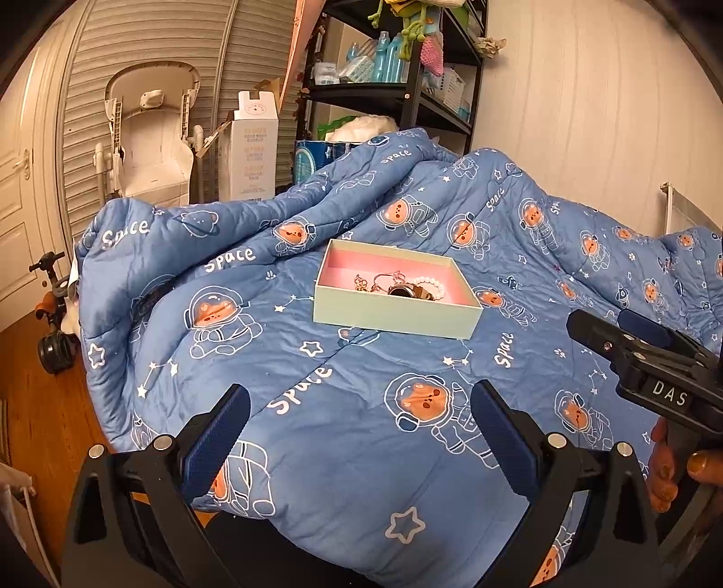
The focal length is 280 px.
Question: In this picture, how far from the camera is the point at column 548, row 309? Use a full sentence.
Answer: The camera sees the point at column 548, row 309 at a depth of 430 mm.

Question: In this picture, how far from the camera is the point at column 329, row 509? Use a full sentence.
Answer: The camera sees the point at column 329, row 509 at a depth of 144 mm.

Question: In this picture, how far from the camera is the point at column 160, row 174? Use a full sentence.
Answer: The camera sees the point at column 160, row 174 at a depth of 878 mm.

Question: In this picture, how far from the camera is the point at column 467, row 211? Use a full sentence.
Answer: The camera sees the point at column 467, row 211 at a depth of 505 mm.

